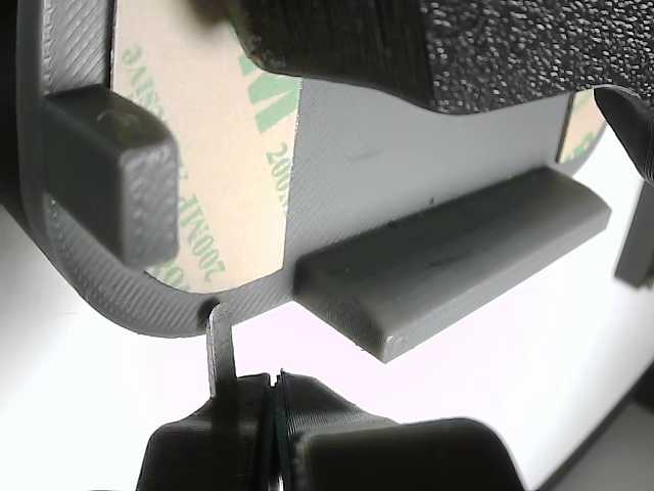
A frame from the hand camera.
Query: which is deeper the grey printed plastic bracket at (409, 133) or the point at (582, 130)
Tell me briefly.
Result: The point at (582, 130).
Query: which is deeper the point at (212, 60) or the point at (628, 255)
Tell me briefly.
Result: The point at (628, 255).
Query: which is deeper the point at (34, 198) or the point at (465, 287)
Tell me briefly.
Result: The point at (465, 287).
